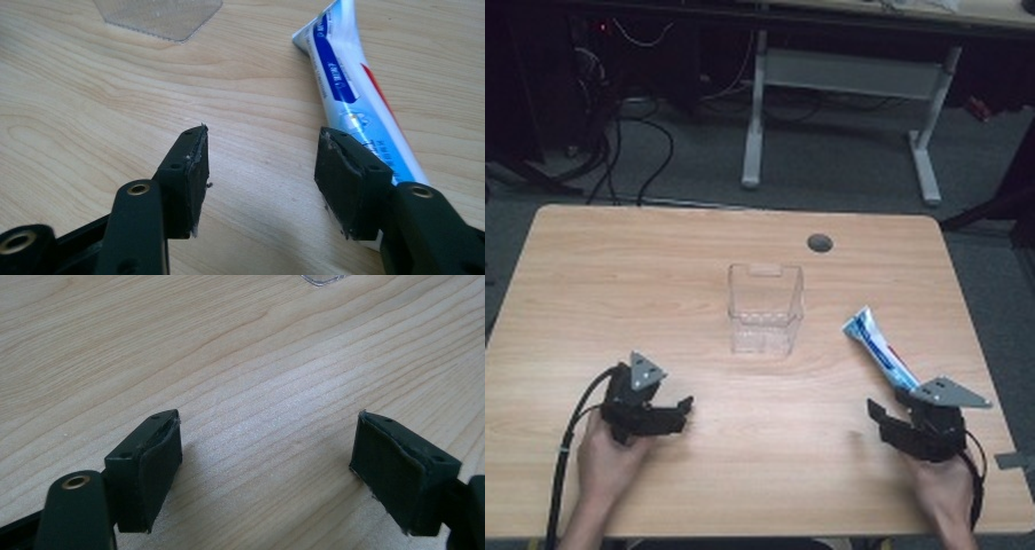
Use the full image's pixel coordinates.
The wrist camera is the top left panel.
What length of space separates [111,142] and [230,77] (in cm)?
9.9

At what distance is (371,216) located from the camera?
7.3 cm

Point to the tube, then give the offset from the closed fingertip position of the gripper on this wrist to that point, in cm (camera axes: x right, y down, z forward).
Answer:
[349, 86], offset (5.1, -3.5, 2.6)

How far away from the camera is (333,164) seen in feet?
0.285

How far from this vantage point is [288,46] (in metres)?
0.219

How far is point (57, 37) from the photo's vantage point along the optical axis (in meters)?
0.238

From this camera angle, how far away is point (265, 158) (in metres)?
0.156

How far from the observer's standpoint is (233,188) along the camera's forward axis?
146 millimetres

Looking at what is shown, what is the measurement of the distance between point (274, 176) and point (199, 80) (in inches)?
3.89

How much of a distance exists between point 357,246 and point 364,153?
0.237ft

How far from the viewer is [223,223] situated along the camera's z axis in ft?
0.441

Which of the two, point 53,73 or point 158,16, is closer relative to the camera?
point 53,73

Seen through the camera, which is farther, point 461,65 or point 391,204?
point 461,65

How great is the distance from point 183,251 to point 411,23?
0.903 feet

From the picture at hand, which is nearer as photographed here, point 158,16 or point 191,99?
point 191,99

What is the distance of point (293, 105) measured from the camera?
0.180 metres

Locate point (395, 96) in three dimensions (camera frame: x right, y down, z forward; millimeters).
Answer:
(113, -30, 182)

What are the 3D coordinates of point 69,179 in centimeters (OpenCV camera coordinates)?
(-10.6, 2.6, 15.2)
